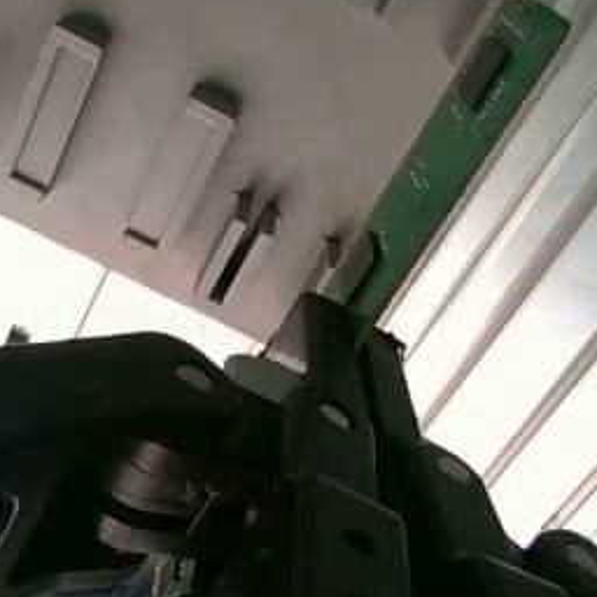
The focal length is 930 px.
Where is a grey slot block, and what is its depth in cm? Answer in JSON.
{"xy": [71, 57], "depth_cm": 29.7}
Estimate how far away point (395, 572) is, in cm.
9.4
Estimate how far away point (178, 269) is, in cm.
34.3
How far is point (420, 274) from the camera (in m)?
0.350
